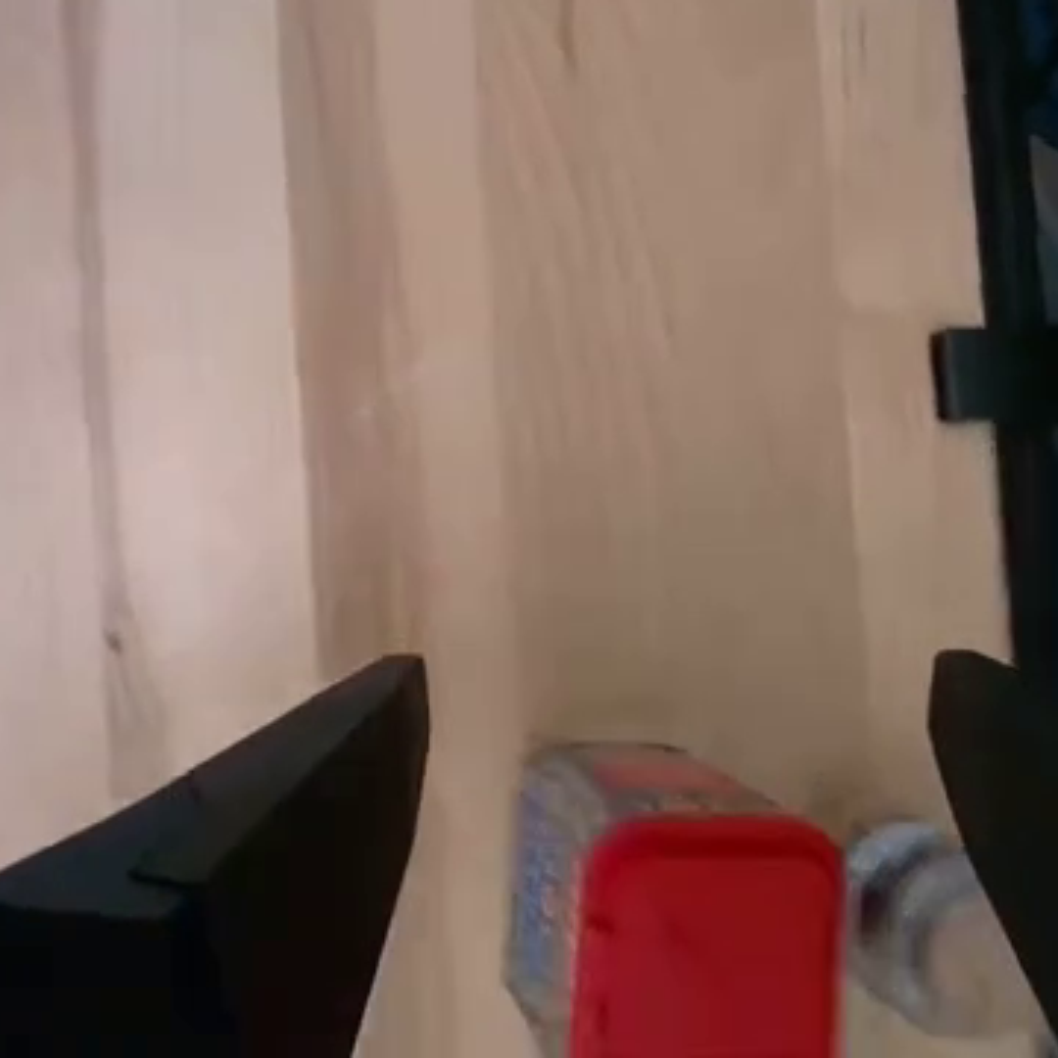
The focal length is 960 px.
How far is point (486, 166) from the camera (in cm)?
23.5
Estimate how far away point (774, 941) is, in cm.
15.9
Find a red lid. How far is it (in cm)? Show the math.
Position in the image: (709, 886)
Opposite edges: (580, 937), (839, 937)
Apparent size = 839 − 580 = 259 px
Physical size ≈ 4.5 cm
Distance from the camera = focal length × physical size / apparent size = 960 × 4.5 / 259 = 16.7 cm
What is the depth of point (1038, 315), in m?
0.27
